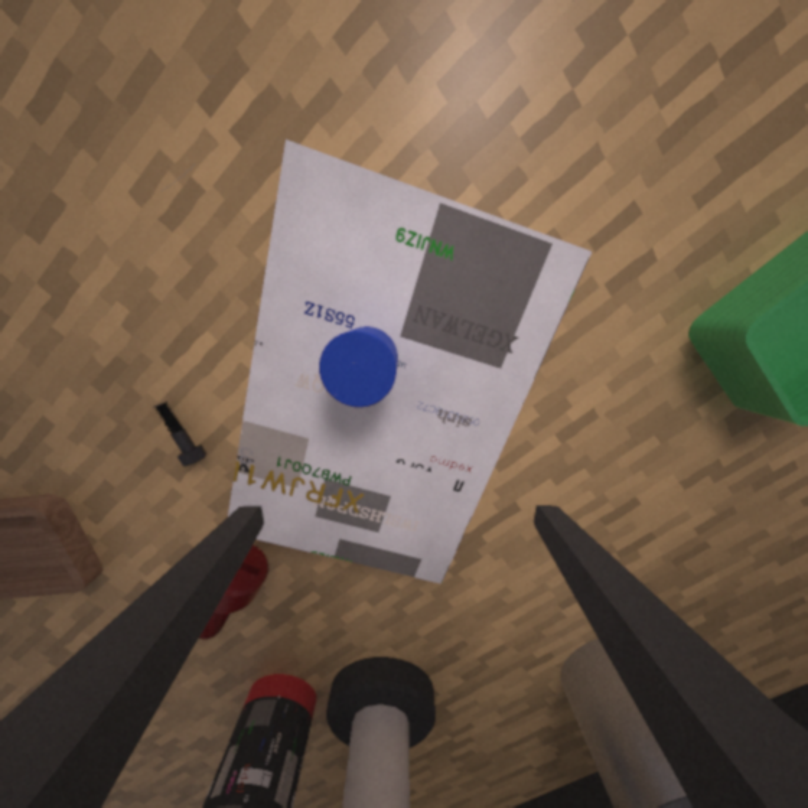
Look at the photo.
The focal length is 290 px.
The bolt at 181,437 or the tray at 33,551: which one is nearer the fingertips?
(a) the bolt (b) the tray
(a)

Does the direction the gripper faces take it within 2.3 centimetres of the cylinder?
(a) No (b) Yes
(a)

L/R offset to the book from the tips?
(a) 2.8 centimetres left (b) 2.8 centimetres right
(b)

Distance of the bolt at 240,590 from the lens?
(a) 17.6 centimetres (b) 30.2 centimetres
(a)

